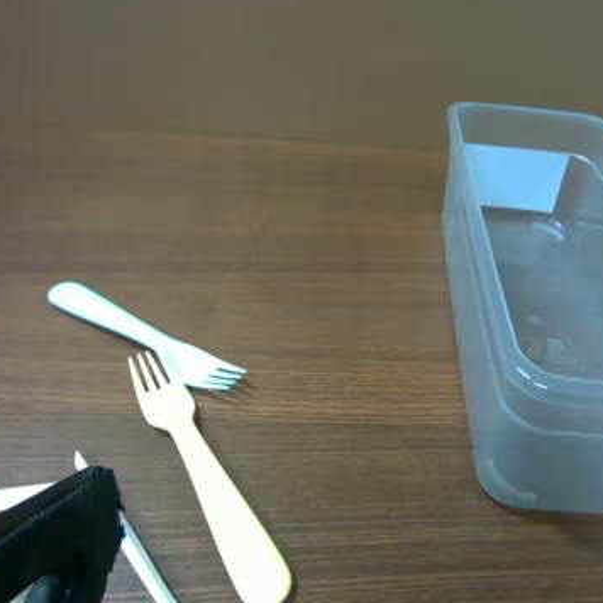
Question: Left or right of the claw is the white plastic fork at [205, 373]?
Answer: Left

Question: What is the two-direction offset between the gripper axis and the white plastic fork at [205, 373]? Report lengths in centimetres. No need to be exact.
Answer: Left 10 centimeters / down 11 centimeters

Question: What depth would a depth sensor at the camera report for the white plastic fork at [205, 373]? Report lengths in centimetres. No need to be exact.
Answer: Around 32 centimeters

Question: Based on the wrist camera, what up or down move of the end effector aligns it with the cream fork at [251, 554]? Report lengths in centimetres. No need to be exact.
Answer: Down 13 centimeters

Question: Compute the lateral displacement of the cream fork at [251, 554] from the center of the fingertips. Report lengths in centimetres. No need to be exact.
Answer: Left 6 centimeters

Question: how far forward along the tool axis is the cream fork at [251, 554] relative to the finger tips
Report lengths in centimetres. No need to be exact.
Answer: Around 10 centimeters

